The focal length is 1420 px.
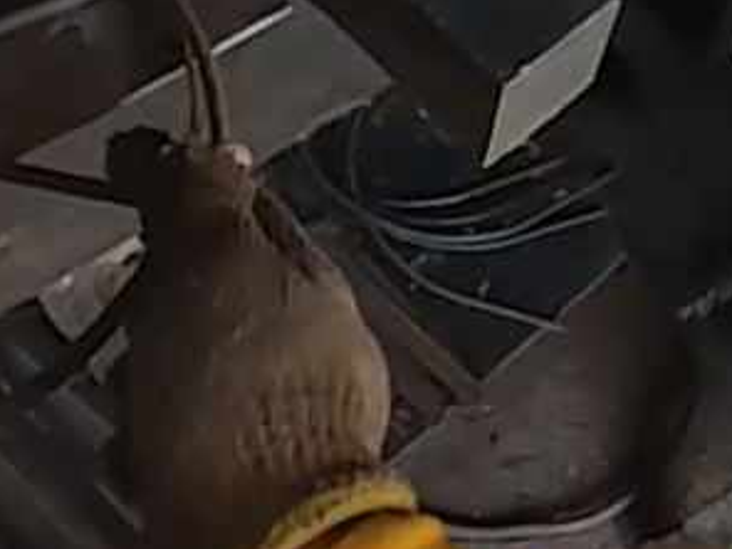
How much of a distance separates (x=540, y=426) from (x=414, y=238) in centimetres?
39.3

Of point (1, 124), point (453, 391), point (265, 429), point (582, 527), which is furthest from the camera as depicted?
point (582, 527)

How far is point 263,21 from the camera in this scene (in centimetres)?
44.4

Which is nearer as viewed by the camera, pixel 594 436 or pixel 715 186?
pixel 715 186

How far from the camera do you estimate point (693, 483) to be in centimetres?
137.9

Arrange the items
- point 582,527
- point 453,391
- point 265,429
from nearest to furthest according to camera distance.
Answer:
point 265,429, point 453,391, point 582,527

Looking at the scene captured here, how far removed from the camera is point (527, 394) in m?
1.369

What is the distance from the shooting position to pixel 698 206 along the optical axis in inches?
42.78

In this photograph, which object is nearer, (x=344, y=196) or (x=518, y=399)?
(x=344, y=196)

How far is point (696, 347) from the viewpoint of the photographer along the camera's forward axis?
54.02 inches

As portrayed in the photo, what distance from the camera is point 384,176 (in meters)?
1.039

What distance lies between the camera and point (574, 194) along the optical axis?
41.71 inches

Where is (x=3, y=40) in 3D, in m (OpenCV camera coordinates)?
(-0.110, -0.071, 0.432)

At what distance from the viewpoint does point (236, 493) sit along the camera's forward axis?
1.086ft

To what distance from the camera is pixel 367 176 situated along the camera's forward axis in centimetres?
103.3

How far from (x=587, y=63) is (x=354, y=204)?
0.599 metres

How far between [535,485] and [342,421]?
1.041 metres

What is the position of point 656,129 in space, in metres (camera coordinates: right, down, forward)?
(0.227, -0.113, 1.096)

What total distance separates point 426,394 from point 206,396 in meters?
0.661

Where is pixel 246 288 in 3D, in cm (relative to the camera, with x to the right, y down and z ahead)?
(-2.9, 0.3, 34.8)

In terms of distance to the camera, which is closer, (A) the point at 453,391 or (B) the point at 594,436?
(A) the point at 453,391

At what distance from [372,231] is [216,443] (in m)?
0.706

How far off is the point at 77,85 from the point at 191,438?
0.147 meters
